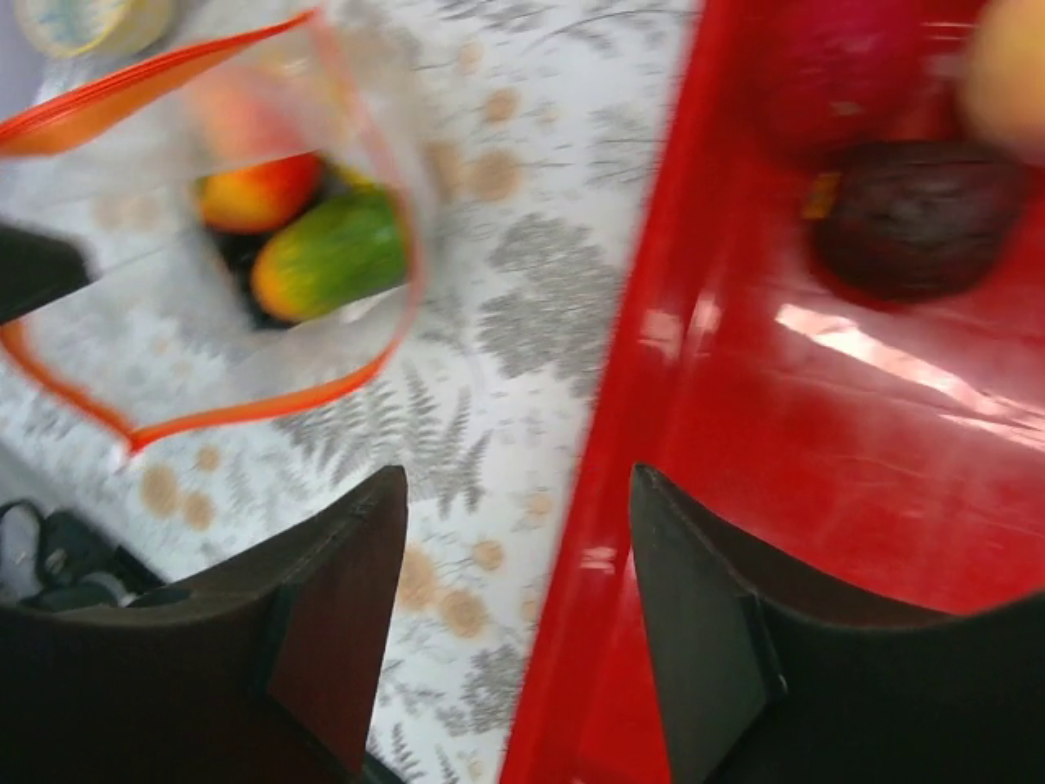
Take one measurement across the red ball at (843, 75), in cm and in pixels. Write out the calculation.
Physical span ≈ 5.7 cm
Edges: (758, 75), (920, 75)
Apparent span = 920 - 758 = 162 px
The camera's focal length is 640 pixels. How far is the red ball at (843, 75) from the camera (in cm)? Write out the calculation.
Distance from the camera = focal length * physical span / apparent span = 640 * 5.7 / 162 = 22.5 cm
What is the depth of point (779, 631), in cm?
6.3
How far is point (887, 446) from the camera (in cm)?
28.2
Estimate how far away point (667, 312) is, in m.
0.271
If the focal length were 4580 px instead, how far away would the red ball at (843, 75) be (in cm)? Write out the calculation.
Distance from the camera = focal length * physical span / apparent span = 4580 * 5.7 / 162 = 161.1 cm
